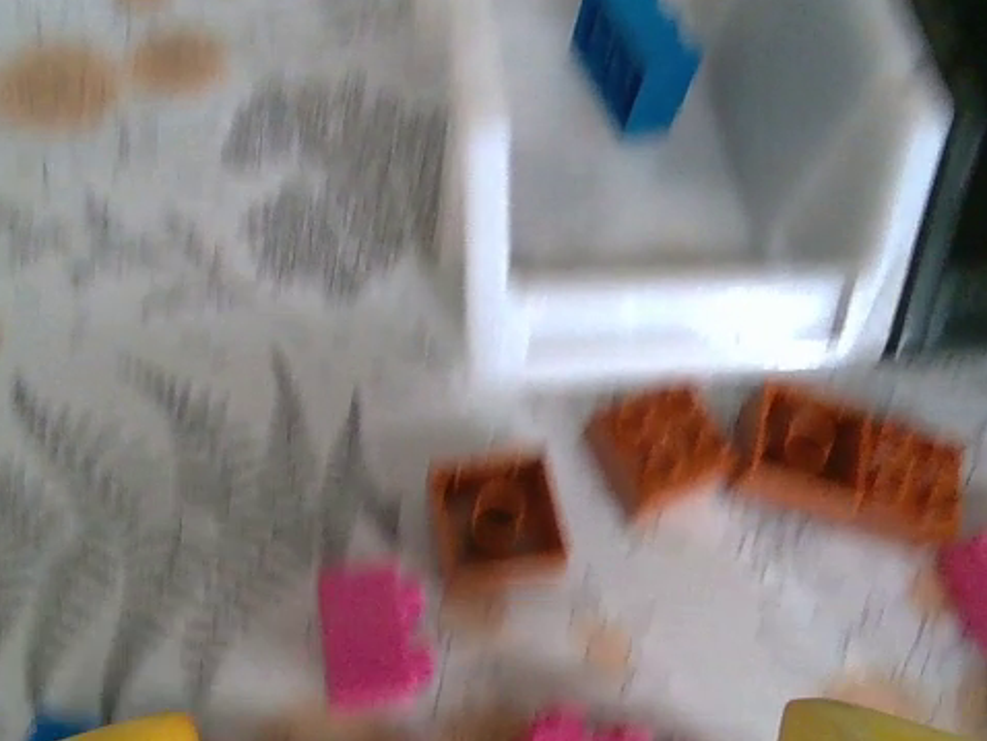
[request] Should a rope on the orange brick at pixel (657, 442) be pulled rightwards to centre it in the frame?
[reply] no
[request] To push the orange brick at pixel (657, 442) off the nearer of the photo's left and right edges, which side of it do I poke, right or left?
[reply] left
